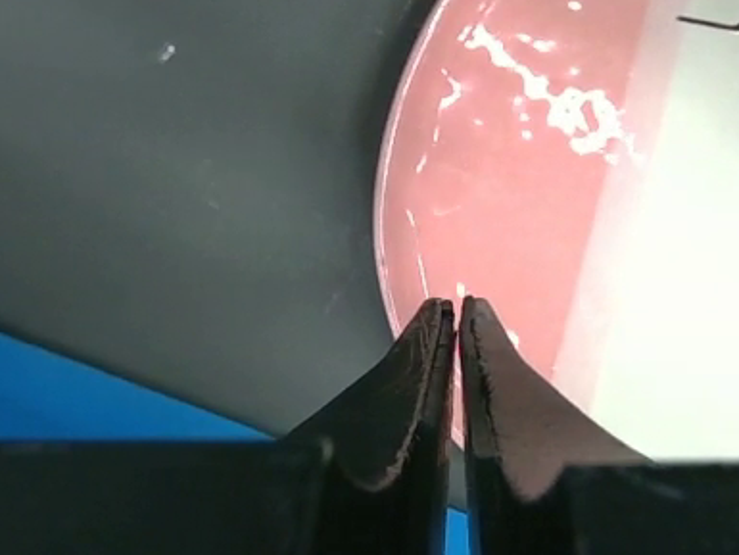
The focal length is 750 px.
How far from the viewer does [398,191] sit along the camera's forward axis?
0.176 meters

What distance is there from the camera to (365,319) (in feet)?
0.656

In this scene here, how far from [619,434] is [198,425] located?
0.119 metres

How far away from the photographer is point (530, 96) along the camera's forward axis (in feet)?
0.559

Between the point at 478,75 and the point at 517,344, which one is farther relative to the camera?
the point at 517,344

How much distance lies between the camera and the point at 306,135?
0.176 meters

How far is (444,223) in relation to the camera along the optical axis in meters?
0.182

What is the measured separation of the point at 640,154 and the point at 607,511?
0.538 feet

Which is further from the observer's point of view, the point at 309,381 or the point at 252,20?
the point at 309,381

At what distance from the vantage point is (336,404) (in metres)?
0.096

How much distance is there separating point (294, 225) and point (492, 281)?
5.2 centimetres

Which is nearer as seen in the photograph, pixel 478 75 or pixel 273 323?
pixel 478 75

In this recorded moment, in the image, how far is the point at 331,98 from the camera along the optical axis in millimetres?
173

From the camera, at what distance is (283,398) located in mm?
208

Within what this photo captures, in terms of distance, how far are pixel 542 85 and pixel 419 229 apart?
0.045m

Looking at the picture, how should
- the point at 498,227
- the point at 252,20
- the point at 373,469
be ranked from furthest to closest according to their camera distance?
1. the point at 498,227
2. the point at 252,20
3. the point at 373,469

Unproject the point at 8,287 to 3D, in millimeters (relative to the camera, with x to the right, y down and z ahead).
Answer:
(-84, 2, 186)

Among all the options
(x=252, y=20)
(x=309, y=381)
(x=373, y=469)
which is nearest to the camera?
(x=373, y=469)

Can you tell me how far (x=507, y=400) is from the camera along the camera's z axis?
0.092 meters

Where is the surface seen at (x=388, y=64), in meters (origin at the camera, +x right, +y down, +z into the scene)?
(0.005, -0.049, 0.171)

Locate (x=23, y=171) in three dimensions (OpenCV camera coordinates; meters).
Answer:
(-0.077, -0.024, 0.174)

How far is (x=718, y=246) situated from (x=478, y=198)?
70 millimetres

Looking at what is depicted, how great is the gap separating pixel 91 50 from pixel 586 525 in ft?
0.524
